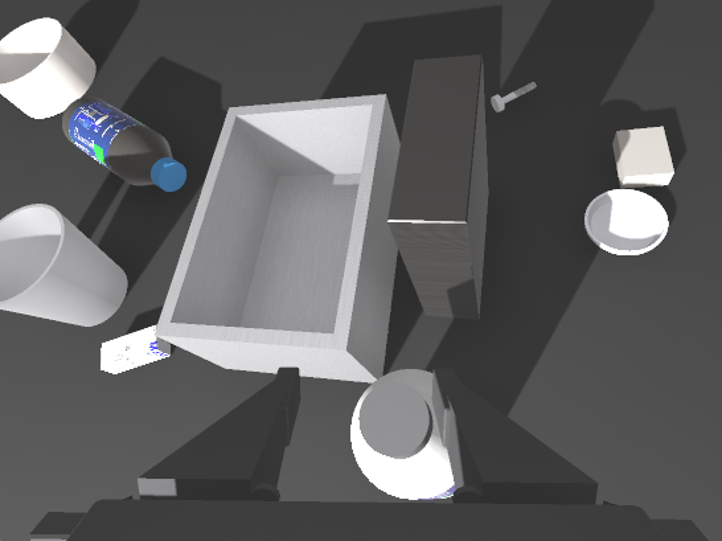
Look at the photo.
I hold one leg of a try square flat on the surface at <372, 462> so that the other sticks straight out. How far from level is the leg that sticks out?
32 degrees
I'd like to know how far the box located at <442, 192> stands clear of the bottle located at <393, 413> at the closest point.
6.0 cm
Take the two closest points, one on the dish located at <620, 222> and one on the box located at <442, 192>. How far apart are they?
7.0 cm
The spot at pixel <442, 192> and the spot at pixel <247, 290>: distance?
21.9 cm
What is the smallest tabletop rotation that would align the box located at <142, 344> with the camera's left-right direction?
14 degrees
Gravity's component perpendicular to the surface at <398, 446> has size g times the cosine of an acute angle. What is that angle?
0 degrees
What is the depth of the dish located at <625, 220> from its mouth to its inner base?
0.8 cm
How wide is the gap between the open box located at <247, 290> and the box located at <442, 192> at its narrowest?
2.8 cm
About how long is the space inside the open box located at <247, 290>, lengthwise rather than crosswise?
17.0 cm
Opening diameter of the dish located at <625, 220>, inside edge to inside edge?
4.9 cm
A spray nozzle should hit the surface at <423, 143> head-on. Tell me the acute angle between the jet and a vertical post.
0 degrees
